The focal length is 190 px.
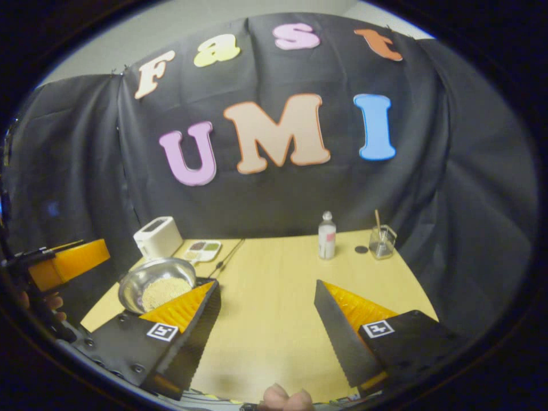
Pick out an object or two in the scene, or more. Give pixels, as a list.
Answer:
- pot [157,287]

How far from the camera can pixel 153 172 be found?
2.301ft

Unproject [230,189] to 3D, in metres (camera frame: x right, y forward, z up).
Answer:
(-0.180, 0.751, 0.078)

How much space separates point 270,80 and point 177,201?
2.383ft

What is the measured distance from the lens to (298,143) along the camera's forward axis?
654 mm

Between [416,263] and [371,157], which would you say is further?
[416,263]

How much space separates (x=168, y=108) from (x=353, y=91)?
2.536 feet

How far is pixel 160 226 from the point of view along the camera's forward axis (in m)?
0.671

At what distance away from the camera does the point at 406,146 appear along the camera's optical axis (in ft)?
1.966

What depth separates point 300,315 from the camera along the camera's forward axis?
1.358 ft

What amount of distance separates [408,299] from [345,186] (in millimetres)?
539

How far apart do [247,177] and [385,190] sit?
589 mm

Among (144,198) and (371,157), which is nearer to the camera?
(371,157)

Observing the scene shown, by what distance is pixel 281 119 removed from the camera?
62.0cm

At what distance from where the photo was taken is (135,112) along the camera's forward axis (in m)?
0.544

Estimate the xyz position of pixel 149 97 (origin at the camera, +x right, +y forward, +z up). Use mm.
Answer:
(-536, 530, 550)

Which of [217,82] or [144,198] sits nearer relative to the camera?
[217,82]

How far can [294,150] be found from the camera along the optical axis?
0.668 m
